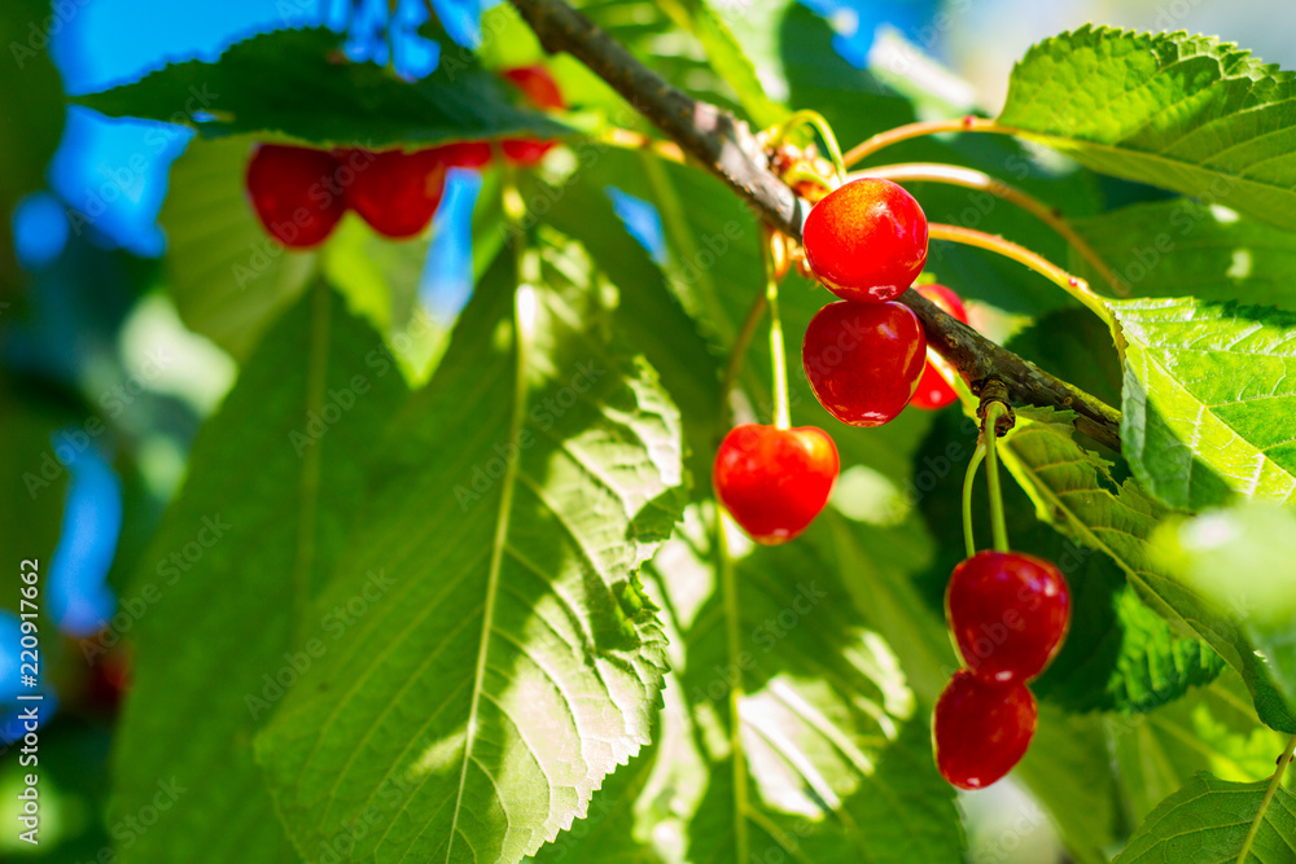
Edge to edge, how wide is the red cherry seen at column 1007, row 614 in cm?
1.9
Find which of the red cherry seen at column 1007, row 614 and the green leaf seen at column 323, row 95 lies farther from the camera.
green leaf
